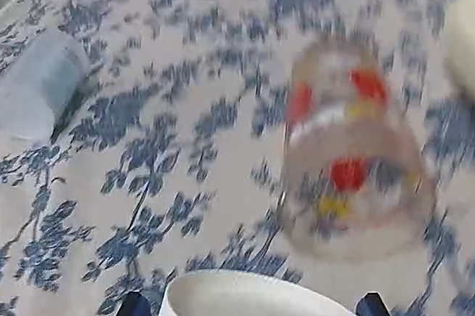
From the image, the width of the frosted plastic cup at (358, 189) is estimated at 58 millimetres.
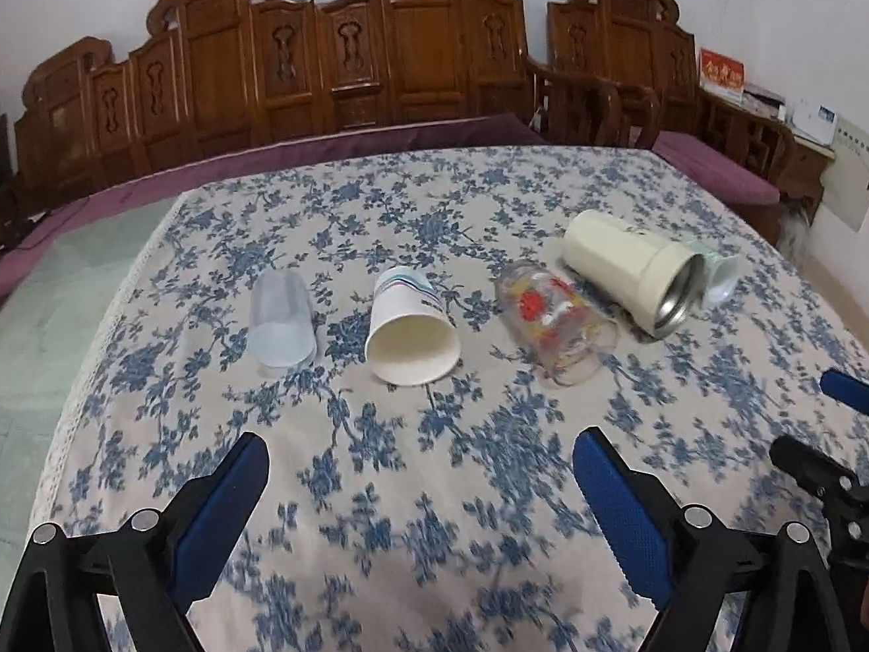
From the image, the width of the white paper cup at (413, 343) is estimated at 65 millimetres.
